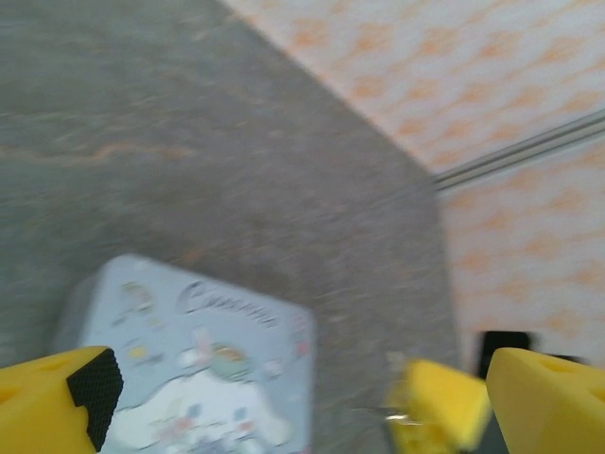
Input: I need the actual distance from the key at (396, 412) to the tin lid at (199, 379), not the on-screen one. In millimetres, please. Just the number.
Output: 120
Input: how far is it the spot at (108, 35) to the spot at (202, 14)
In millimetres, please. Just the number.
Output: 140
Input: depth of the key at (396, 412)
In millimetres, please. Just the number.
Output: 187
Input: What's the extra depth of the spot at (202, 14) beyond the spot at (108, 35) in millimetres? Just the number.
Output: 100
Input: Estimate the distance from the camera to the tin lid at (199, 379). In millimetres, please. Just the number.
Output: 231
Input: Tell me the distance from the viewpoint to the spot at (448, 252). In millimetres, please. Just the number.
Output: 824
